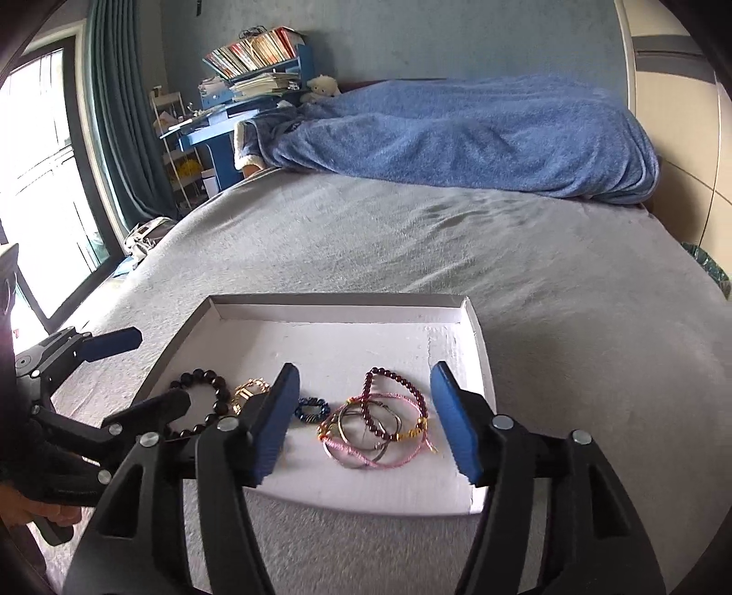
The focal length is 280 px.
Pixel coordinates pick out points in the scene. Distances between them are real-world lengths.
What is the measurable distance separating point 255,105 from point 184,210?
1119 millimetres

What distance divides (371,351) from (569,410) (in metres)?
0.191

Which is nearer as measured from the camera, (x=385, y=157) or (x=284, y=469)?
(x=284, y=469)

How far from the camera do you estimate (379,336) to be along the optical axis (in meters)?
0.271

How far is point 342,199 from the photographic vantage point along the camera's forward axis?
0.614 meters

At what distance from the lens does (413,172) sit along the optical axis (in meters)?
0.721

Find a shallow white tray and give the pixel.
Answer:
[320, 329]

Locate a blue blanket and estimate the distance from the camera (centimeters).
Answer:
(466, 137), 63.9 centimeters

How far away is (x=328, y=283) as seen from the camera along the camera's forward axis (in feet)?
1.184

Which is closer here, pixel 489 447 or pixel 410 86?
pixel 489 447

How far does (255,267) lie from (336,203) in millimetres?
262

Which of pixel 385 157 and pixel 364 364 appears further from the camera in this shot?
pixel 385 157

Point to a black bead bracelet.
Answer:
(201, 402)

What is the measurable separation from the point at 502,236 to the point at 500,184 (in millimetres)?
331

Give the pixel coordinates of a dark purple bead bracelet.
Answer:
(396, 402)

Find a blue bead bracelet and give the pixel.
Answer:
(312, 408)

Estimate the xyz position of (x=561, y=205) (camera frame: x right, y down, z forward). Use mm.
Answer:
(479, -230, 526)

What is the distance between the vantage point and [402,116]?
803 mm

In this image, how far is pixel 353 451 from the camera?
0.180 meters

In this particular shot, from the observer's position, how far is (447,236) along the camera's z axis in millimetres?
420

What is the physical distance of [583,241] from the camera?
388mm

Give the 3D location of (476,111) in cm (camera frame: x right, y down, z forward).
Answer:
(35.2, -58.3, 67.2)
